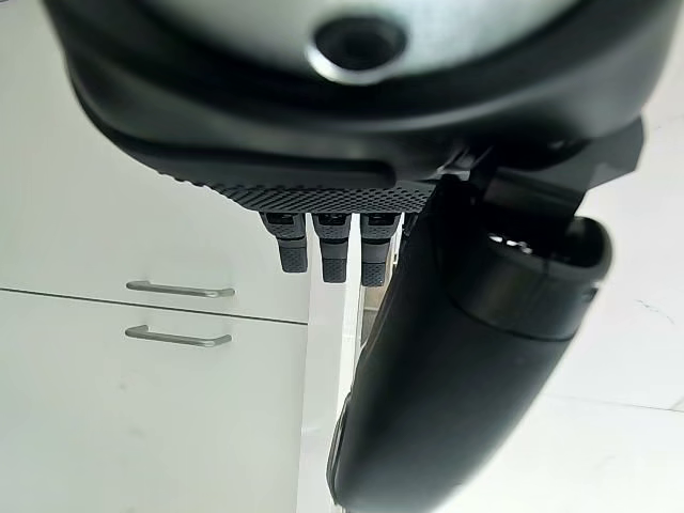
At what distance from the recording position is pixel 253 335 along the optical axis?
41.8 cm

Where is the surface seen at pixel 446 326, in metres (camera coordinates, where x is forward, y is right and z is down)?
(0.061, 0.017, 0.011)

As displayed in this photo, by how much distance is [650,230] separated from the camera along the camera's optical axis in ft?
1.531

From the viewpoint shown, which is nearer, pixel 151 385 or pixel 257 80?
pixel 257 80

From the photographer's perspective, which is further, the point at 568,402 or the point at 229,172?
the point at 568,402

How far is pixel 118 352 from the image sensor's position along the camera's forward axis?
1.502ft

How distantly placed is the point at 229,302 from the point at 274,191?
372mm

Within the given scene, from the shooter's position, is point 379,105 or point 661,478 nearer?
point 379,105

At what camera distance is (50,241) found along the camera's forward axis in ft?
1.518

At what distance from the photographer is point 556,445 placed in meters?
0.526

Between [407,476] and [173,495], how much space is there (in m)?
0.541

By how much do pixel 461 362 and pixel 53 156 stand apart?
613 mm

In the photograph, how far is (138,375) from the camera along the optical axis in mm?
455

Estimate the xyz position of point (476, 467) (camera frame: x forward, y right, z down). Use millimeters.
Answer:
(75, 27, 46)

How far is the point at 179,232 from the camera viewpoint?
16.75 inches

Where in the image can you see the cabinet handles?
(177,338)

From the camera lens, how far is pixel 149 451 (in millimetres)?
462

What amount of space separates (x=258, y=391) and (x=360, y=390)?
38.7cm
